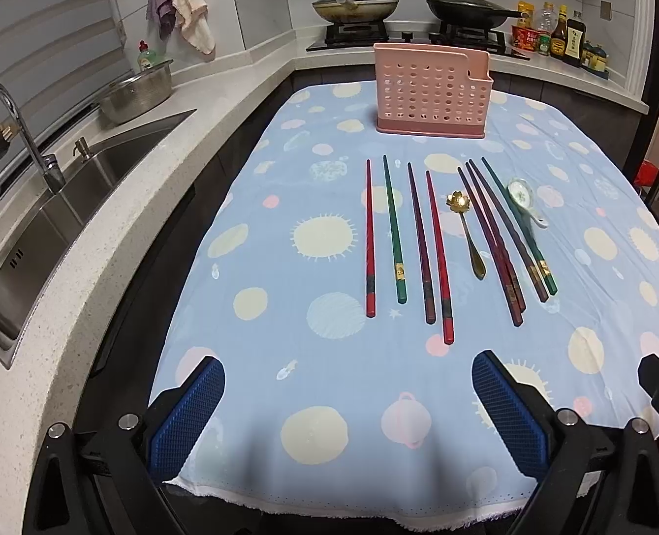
The depth of the surface at (492,200) is 321 mm.
Subtracting the depth of the surface at (408,369) from that of the surface at (438,198) gives 120 mm.
The difference in camera distance, the surface at (288,53) minus the surface at (192,270), is 508 mm.
